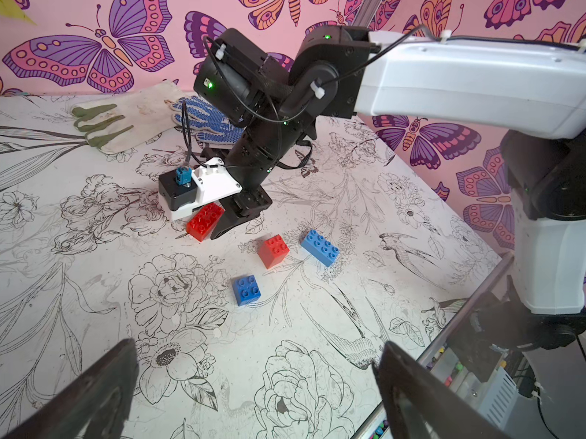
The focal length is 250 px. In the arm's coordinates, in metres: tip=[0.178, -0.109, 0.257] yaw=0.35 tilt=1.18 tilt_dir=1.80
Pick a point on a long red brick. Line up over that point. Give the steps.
Long red brick: pixel (203, 223)
Going straight down, the gripper lands at: (200, 406)
Error right in the image ~ -0.033 m
Error up in the image ~ 0.222 m
Image right, in the arm's axes = (cos(yaw), sin(yaw)) = (cos(0.35), sin(0.35)) = (0.939, 0.343)
Image up, in the arm's axes = (-sin(yaw), cos(yaw)) = (-0.343, 0.939)
Move = error right * image right + error up * image up = -0.033 * (0.939, 0.343) + 0.222 * (-0.343, 0.939) = (-0.107, 0.197) m
Goal = tip + move = (0.178, -0.109) + (-0.107, 0.197) = (0.071, 0.088) m
Length of the move = sqrt((-0.107)**2 + 0.197**2) = 0.224 m
Already lined up (within 0.02 m)? 0.224 >= 0.02, so no
